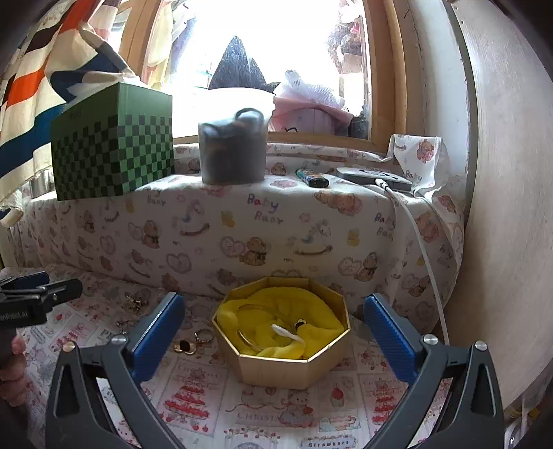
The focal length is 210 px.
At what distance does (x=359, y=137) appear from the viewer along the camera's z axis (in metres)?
0.349

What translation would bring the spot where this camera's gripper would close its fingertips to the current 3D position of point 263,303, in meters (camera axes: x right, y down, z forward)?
(-0.014, 0.038, 0.089)

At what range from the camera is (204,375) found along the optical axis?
14.9 centimetres

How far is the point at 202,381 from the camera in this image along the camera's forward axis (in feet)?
0.467

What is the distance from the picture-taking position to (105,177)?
17.7 centimetres

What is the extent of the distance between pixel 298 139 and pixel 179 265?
0.256m

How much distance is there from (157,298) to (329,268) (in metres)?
0.218

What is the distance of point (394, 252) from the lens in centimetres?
19.8

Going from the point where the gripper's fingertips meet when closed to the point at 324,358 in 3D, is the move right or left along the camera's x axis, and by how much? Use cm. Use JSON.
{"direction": "right", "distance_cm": 3.5}

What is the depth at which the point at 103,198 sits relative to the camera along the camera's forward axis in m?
0.211

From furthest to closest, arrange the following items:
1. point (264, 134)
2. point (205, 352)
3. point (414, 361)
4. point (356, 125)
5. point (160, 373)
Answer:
1. point (356, 125)
2. point (264, 134)
3. point (205, 352)
4. point (160, 373)
5. point (414, 361)

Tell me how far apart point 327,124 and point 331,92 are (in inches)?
2.62

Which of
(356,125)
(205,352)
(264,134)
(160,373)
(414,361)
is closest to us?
(414,361)

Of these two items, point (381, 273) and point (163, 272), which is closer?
point (381, 273)

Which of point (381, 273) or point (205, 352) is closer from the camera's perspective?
point (205, 352)

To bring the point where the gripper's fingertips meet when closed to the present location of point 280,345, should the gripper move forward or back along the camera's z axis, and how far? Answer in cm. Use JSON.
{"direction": "forward", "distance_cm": 3.7}

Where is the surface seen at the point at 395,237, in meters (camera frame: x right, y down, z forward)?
(0.125, 0.005, 0.196)

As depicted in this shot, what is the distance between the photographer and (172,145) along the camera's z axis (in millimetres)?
281

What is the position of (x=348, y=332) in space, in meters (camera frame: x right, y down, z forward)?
(0.059, 0.079, 0.149)

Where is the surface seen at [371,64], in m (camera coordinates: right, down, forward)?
(0.172, -0.303, 0.260)

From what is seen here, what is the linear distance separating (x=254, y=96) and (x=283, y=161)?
114mm

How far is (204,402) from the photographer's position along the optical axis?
12.3 centimetres

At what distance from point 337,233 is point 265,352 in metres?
0.129

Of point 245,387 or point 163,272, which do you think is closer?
point 245,387

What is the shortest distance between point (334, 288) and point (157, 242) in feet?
0.716

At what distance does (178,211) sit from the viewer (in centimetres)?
21.3

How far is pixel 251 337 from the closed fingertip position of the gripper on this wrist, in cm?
7.4
